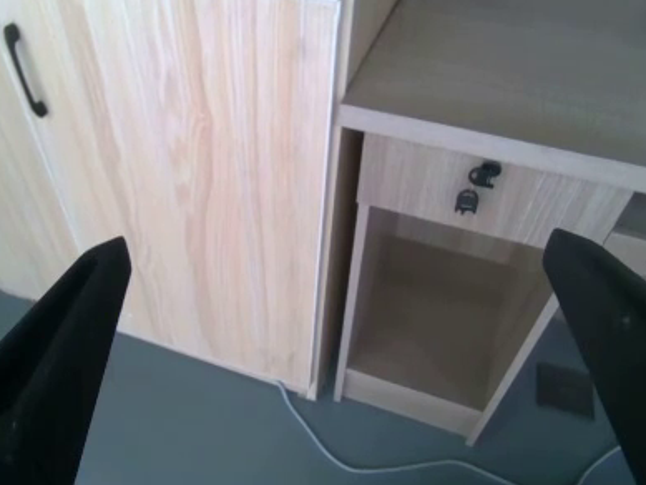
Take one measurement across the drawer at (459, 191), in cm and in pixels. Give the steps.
Physical size ≈ 28.6 cm
Opposite edges: (363, 170), (611, 225)
Size in the image = √((611 - 363)² + (225 - 170)²) = 254 px
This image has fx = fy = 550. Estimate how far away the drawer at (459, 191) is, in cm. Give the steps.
Distance = focal length × physical size / size in the image = 550 × 28.6 / 254 = 61.9 cm
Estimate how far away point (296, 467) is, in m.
1.091
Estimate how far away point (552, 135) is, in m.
0.571
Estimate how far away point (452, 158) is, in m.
0.611
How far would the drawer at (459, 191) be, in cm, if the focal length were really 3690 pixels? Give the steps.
Distance = focal length × physical size / size in the image = 3690 × 28.6 / 254 = 415.5 cm
